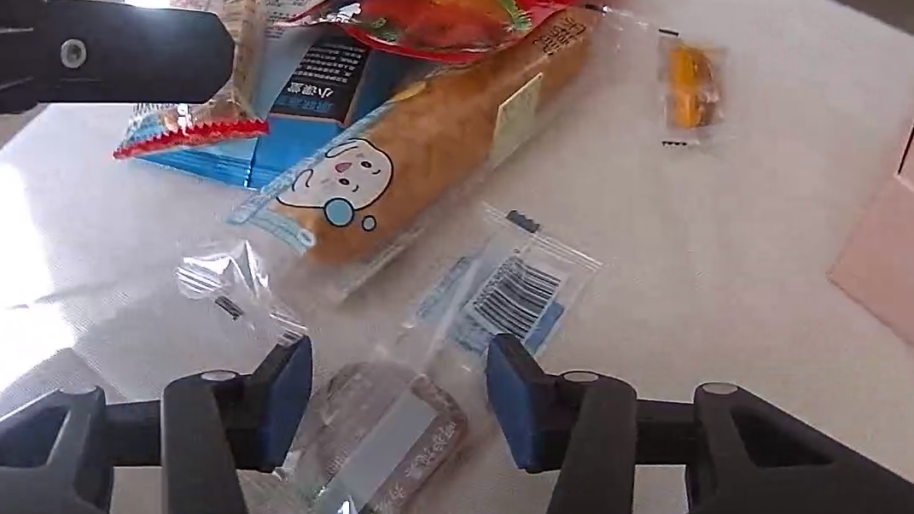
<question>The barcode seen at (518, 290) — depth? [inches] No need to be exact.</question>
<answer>Looks like 7 inches.</answer>
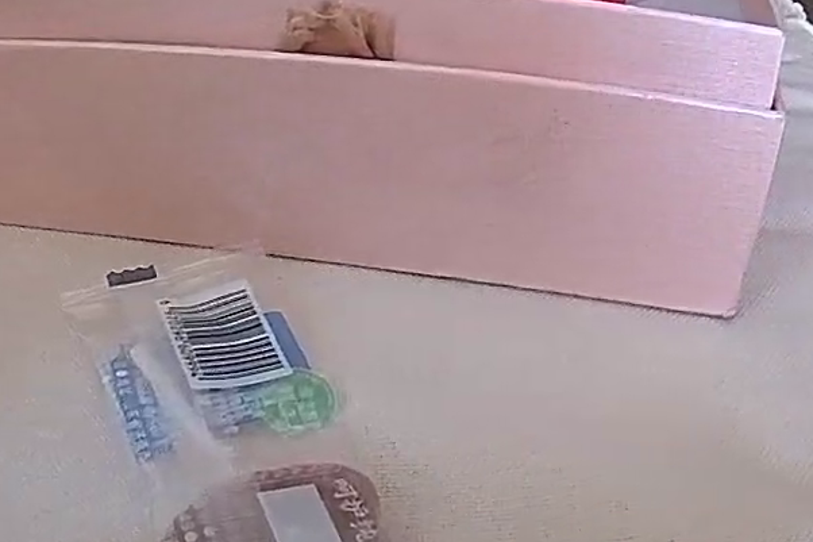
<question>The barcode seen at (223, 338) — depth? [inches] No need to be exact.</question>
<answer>Looks like 8 inches.</answer>
